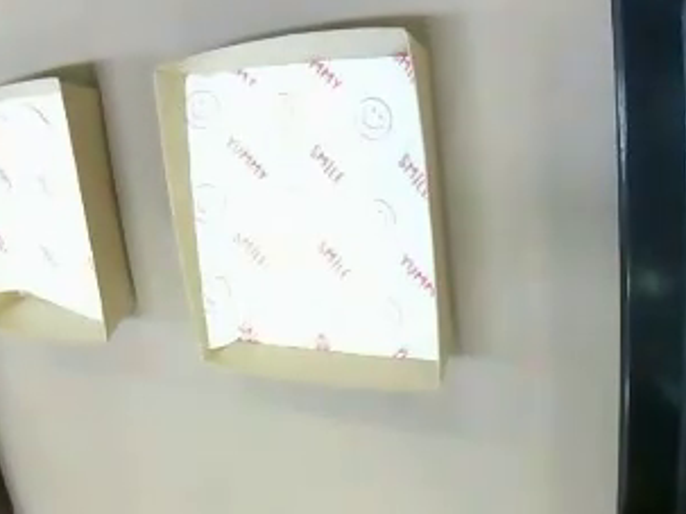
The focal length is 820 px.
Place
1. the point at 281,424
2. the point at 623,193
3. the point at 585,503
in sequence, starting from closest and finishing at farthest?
the point at 623,193 < the point at 585,503 < the point at 281,424

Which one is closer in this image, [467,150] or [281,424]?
[467,150]

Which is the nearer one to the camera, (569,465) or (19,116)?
(569,465)

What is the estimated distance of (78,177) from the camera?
1.346ft

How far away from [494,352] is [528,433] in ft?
0.13

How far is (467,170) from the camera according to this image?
32.3 centimetres

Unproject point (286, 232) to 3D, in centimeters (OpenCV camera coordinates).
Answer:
(-2.6, -1.2, 37.9)

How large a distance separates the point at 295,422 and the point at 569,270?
0.17 meters

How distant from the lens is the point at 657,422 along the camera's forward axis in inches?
11.44

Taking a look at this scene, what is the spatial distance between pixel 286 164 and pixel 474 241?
9.5cm

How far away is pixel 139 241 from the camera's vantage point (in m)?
0.44

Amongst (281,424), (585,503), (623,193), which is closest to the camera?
(623,193)

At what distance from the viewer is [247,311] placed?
40.3cm

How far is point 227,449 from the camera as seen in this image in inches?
17.39

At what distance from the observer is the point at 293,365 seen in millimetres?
390

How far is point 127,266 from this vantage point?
448 millimetres

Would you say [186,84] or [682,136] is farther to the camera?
[186,84]

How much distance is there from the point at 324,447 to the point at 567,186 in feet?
0.60

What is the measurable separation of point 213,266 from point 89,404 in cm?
16.6

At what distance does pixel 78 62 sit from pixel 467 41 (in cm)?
22.8

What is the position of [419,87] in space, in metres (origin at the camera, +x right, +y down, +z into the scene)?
(0.029, -0.066, 0.313)

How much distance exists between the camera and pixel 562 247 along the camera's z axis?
0.31m

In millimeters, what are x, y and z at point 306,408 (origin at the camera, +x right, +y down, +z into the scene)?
(-18, 75, 402)
